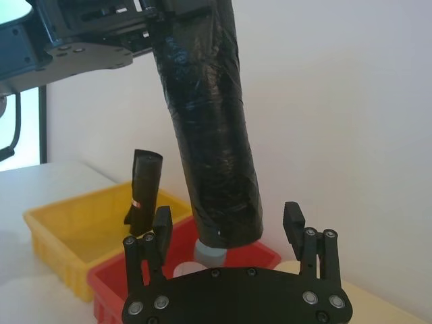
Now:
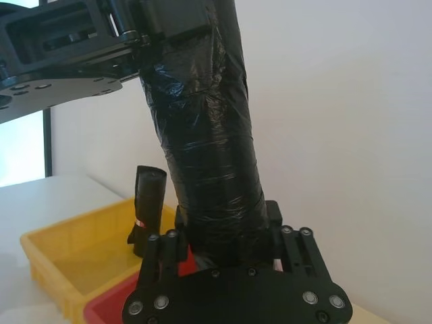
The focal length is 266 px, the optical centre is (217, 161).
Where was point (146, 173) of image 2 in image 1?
[143, 156]
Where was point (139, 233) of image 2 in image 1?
[136, 214]
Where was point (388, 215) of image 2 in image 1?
[364, 195]
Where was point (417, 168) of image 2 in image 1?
[389, 151]
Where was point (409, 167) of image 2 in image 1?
[382, 151]
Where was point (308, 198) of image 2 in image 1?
[294, 181]
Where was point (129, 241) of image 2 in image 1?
[125, 222]
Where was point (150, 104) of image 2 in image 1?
[160, 71]
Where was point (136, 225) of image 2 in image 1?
[132, 205]
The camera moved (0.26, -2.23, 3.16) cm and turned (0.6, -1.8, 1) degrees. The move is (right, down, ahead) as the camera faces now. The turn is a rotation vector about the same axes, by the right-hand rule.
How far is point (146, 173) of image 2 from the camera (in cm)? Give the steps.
Same point in image 1: (143, 156)
Lens distortion: small
Corrected for the turn = (143, 156) rotated by (-0.6, 1.8, -1) degrees = (152, 160)
Disparity in y = 160 - 173 = -13 px
Pixels from centre = 160 - 161 = -1 px
Depth = (focal length * move down - pixels from centre * move ahead) / disparity = (266 * (-2.23) - (-1) * 3.16) / (-13) = (-593.18 - (-3.16)) / (-13) = -590.02 / (-13) = 45.4 cm
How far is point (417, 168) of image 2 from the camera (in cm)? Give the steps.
Same point in image 1: (389, 151)
Lens distortion: small
Corrected for the turn = (389, 151) rotated by (-0.6, 1.8, -1) degrees = (401, 150)
Disparity in y = 150 - 168 = -18 px
Pixels from centre = 150 - 161 = -11 px
Depth = (focal length * move down - pixels from centre * move ahead) / disparity = (266 * (-2.23) - (-11) * 3.16) / (-18) = (-593.18 - (-34.76)) / (-18) = -558.42 / (-18) = 31.0 cm
